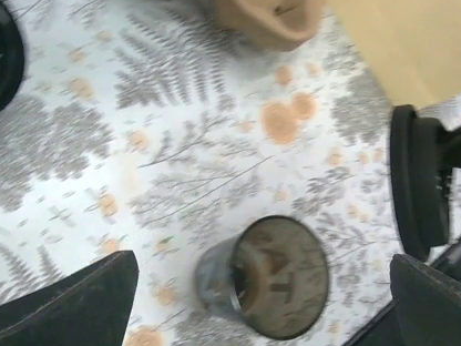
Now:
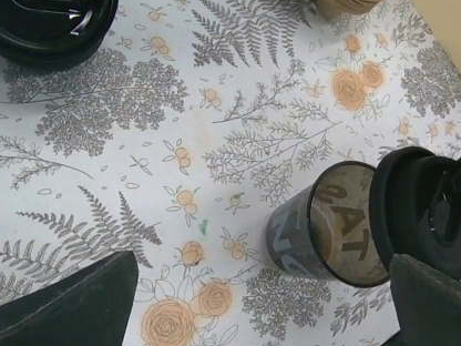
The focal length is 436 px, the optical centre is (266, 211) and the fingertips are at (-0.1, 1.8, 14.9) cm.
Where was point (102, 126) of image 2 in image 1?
[18, 179]
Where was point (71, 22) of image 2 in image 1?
out of view
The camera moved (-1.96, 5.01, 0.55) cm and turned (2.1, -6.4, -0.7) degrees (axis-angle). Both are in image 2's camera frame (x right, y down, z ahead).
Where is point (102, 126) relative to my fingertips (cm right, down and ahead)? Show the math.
Match in image 1: (18, 179)
Lens distortion: small
Without the rotation = (18, 179) rotated by (-2.1, 6.4, 0.7) degrees = (80, 194)
Shift in y = 194 - 126 = 68 px
Pixels from centre = 194 - 211 = -17 px
Depth = (focal length * move down - pixels from centre * move ahead) / shift = (436 * 5.01 - (-17) * 0.55) / 68 = (2184.36 - (-9.35)) / 68 = 2193.71 / 68 = 32.3 cm
Right of the camera = (x - centre x) * depth / focal length = (102 - 266) * 32.3 / 436 = -12.1 cm
Down from the camera = (y - centre y) * depth / focal length = (126 - 211) * 32.3 / 436 = -6.3 cm
Offset = (right, down, depth) - fingertips = (-12.1, -6.3, 32.3) - (-0.1, 1.8, 14.9) = (-12.0, -8.1, 17.4) cm
Between the fingers? no
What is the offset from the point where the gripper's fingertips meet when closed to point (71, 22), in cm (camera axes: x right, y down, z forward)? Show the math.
Match in image 1: out of view, so can't triangulate
Estimated depth ~ 26.4 cm
Right of the camera ~ -11.9 cm
Down from the camera ~ -11.6 cm
Offset = (right, down, depth) - fingertips = (-11.9, -11.6, 26.4) - (-0.1, 1.8, 14.9) = (-11.8, -13.4, 11.5) cm
Between the fingers? no
